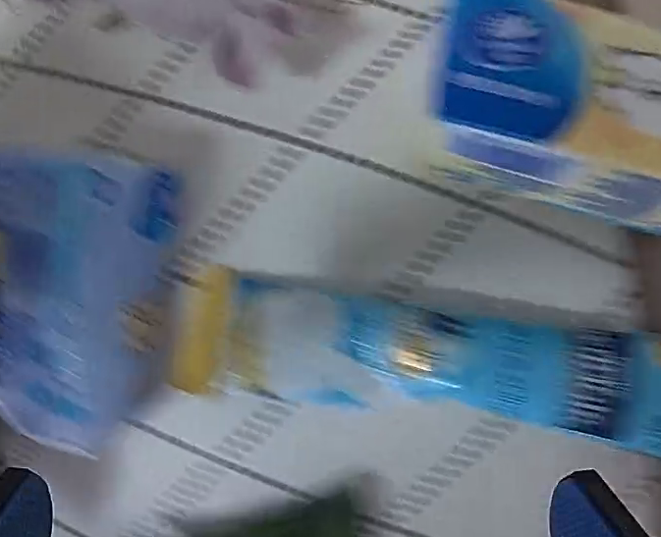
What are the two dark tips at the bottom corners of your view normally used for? gripping objects
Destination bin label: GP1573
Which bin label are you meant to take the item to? GP1573
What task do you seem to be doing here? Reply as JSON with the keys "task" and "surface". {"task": "picking up or sorting packaged items", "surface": "white patterned covering with grey lines"}
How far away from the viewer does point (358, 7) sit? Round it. 20 cm
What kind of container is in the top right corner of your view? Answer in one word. Box
